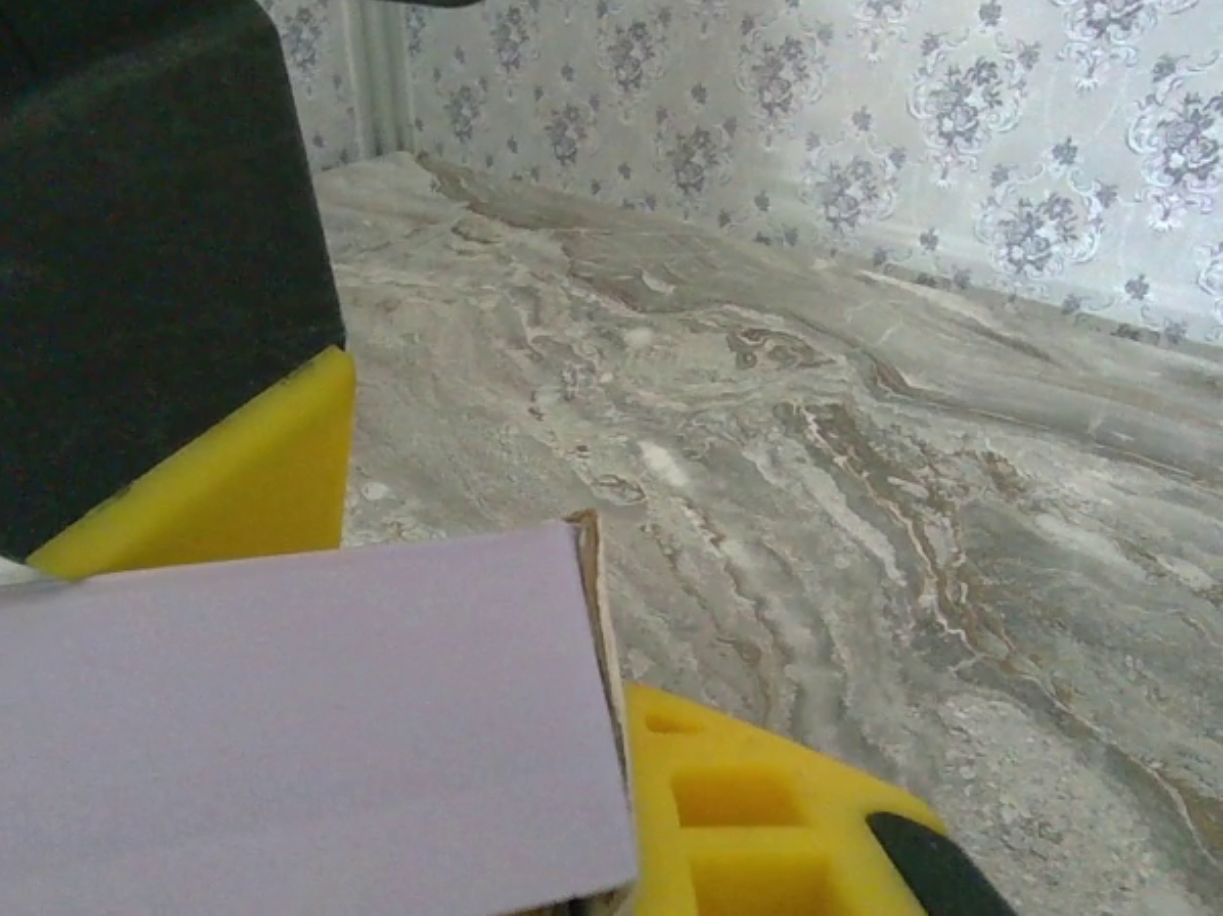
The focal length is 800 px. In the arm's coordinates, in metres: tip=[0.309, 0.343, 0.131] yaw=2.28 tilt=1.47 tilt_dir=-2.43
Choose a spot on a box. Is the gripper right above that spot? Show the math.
Box: pixel (367, 730)
Spot straight below the gripper: (580, 728)
Offset right in the image ≈ -0.015 m
Offset up in the image ≈ -0.024 m
Image right, in the arm's axes = (cos(yaw), sin(yaw)) = (cos(2.28), sin(2.28)) = (-0.651, 0.759)
Image up, in the arm's axes = (-sin(yaw), cos(yaw)) = (-0.759, -0.651)
Move = offset right × image right + offset up × image up = -0.015 × (-0.651, 0.759) + (-0.024) × (-0.759, -0.651) = (0.028, 0.004) m
New position = tip + move = (0.309, 0.343) + (0.028, 0.004) = (0.337, 0.347) m
Distance to move = √(0.028² + 0.004²) = 0.028 m
Lined up (within 0.02 m)? 0.028 ≥ 0.02, so no
